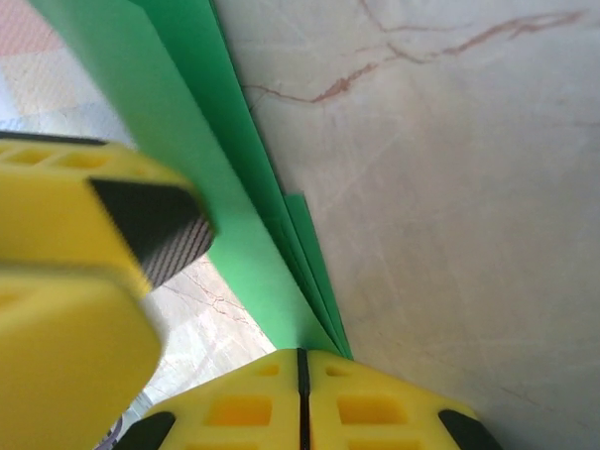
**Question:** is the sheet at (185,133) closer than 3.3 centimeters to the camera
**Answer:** No

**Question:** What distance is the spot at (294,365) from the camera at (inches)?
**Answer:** 3.1 inches

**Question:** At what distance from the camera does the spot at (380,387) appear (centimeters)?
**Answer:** 7.0 centimeters

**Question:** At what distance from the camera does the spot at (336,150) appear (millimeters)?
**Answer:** 62 millimeters

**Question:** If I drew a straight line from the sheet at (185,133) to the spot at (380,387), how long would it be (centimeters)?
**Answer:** 6.2 centimeters

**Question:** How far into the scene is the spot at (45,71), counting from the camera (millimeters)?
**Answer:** 158 millimeters

